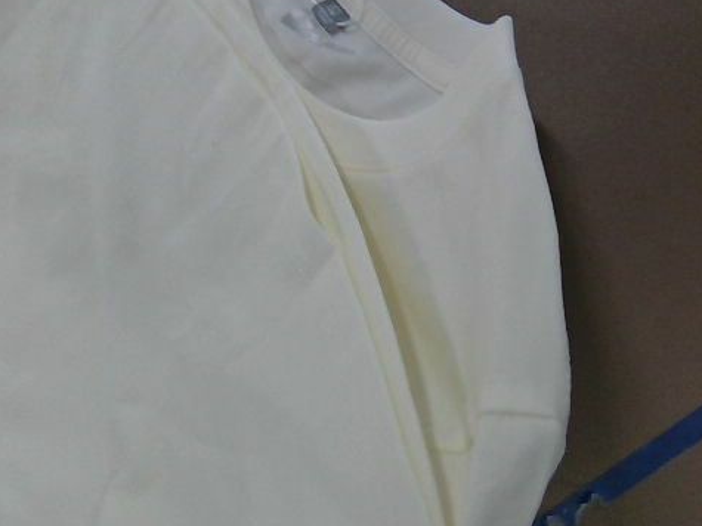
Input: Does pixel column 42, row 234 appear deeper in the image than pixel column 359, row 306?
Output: yes
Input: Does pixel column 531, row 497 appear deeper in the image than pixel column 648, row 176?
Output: no
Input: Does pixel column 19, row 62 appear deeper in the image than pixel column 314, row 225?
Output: yes
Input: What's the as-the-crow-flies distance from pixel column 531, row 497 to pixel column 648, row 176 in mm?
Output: 137
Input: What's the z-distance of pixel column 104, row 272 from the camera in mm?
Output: 348
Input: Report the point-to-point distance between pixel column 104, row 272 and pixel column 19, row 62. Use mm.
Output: 121
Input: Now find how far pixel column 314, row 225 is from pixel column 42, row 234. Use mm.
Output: 163
